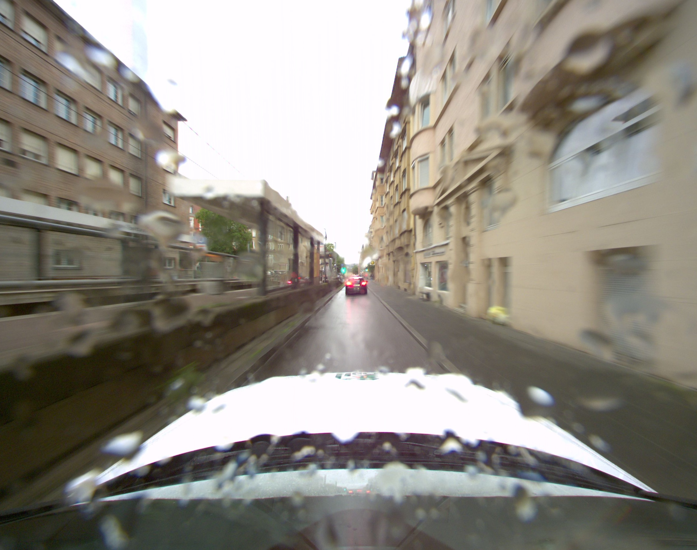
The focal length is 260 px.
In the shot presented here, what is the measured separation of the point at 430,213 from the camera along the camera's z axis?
14790 mm

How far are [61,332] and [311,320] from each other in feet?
21.8

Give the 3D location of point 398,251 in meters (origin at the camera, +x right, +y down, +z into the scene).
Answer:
(4.40, -2.13, 25.51)

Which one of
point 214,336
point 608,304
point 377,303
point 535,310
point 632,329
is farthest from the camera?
point 377,303

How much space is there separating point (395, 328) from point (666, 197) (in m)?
5.55

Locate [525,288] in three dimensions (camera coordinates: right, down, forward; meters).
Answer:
(4.29, 0.37, 6.51)

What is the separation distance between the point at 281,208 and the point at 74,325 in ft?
16.9

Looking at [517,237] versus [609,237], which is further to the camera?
[517,237]

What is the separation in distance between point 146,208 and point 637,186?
6.70m

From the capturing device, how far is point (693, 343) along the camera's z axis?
128 inches

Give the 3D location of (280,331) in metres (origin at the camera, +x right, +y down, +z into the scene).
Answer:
(-1.79, 1.40, 6.37)

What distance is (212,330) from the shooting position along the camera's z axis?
3.81m

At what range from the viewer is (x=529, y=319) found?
250 inches

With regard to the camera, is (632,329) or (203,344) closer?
(203,344)

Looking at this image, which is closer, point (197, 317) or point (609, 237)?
point (197, 317)

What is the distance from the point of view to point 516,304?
6.85 metres

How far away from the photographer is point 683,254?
3.37 metres

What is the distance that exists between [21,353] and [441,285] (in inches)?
551

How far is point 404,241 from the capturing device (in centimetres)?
2085

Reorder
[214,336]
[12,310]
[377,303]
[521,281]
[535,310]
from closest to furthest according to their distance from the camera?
[214,336] → [535,310] → [521,281] → [12,310] → [377,303]

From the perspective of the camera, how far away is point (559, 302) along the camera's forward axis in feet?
17.7

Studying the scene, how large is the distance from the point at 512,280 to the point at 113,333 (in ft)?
26.1

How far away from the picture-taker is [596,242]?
4564 mm
